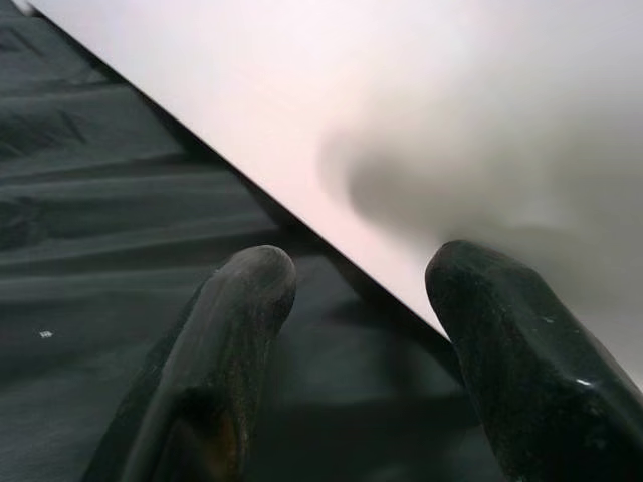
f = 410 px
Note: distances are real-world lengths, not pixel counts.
Input: how far apart the spot at [532, 222] and the spot at [383, 334]
Output: Around 9.0 cm
Input: What's the z-distance of the spot at [448, 84] from the camera?
Output: Around 8.3 cm
Input: Tell me the distance from the camera to the spot at [532, 222].
Output: Around 8.4 cm
Input: i need the depth for the spot at [457, 192]
Output: Around 9.4 cm
Input: please estimate depth for the spot at [383, 334]
Output: Around 16.1 cm
Input: Would you say the spot at [478, 108] lies more than 6 cm from where the camera is? Return a boolean.
Output: True
